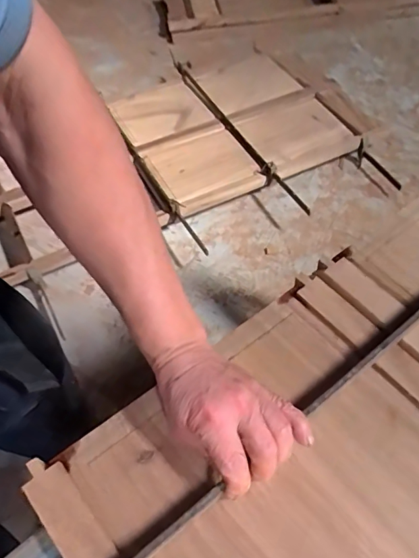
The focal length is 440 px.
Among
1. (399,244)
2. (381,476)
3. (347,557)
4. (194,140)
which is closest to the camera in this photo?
(347,557)

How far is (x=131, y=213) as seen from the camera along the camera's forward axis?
346mm

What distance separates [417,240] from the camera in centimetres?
49.5

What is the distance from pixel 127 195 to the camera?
0.345m

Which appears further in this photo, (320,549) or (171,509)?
(171,509)

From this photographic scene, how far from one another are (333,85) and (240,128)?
461 mm

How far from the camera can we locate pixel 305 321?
0.447 m

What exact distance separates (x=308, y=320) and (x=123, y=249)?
0.669 ft

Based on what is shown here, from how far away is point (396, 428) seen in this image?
367 mm

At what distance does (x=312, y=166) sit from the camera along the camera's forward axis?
163.6 centimetres

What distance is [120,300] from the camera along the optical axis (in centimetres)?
36.5

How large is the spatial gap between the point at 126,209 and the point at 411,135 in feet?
5.908

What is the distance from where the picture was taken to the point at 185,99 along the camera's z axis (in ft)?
6.321

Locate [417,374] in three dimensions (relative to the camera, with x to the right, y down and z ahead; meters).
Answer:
(0.198, 0.091, 0.392)

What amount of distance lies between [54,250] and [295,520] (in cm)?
139.0

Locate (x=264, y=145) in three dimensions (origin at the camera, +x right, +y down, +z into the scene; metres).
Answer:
(0.201, -0.430, 1.614)

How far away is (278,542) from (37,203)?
1.042 ft

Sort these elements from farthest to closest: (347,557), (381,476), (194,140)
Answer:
(194,140)
(381,476)
(347,557)

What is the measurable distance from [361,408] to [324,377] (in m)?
0.045

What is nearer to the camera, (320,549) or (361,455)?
(320,549)

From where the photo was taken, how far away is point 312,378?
0.404m

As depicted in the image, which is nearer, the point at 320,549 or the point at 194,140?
the point at 320,549

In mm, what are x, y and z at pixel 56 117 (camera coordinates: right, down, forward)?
(-94, -96, 318)
